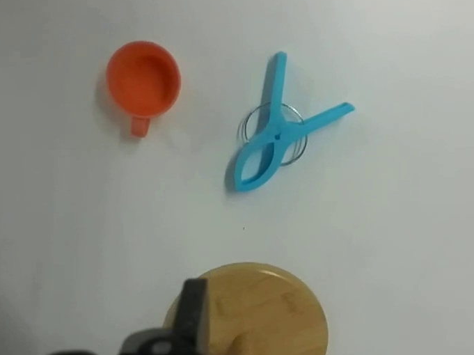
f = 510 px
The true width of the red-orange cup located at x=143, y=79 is 6.0 cm.
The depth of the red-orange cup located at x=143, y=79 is 42.0 cm.
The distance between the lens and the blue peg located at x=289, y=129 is 44.0 cm.
